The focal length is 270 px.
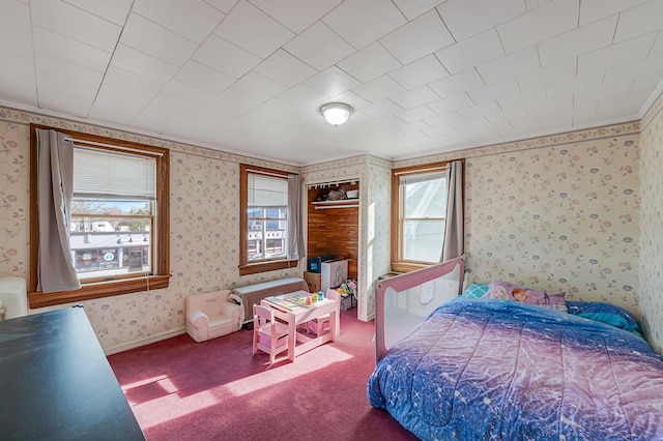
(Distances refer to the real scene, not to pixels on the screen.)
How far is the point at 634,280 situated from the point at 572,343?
1438mm

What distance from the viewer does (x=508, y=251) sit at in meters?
3.39

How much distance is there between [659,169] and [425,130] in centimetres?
187

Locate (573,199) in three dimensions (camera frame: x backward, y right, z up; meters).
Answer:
(-3.00, 2.65, 0.23)

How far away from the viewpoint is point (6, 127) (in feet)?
8.05

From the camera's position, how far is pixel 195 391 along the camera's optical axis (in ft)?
7.72

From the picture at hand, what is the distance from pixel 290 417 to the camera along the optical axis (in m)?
2.05

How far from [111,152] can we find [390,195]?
3.70 m

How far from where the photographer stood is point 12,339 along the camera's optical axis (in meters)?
1.29

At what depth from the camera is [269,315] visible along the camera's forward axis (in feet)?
9.43

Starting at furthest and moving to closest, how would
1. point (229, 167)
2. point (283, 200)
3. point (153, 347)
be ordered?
point (283, 200) → point (229, 167) → point (153, 347)

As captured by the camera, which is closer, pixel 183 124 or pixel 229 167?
pixel 183 124

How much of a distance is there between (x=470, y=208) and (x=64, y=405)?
13.1 ft

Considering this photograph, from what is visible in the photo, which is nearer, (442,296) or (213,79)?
(213,79)

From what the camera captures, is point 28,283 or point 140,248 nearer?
point 28,283

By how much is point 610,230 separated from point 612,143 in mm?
889

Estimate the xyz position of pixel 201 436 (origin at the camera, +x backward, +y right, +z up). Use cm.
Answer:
(-187, -89, -147)

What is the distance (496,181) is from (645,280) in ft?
5.32

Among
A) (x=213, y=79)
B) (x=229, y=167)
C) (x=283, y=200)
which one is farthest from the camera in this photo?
(x=283, y=200)

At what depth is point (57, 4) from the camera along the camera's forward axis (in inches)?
50.7

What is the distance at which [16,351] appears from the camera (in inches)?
46.1

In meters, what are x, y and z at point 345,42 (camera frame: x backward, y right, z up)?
(-1.54, 0.08, 1.00)

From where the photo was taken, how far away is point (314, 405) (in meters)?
2.20
